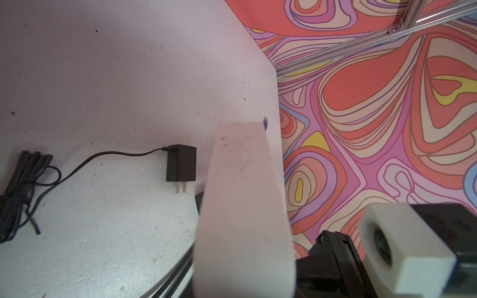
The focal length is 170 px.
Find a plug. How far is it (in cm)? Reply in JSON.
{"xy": [181, 153], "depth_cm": 23.4}
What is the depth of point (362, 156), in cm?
61.2
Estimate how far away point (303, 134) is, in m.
0.732
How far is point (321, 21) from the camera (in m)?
0.562
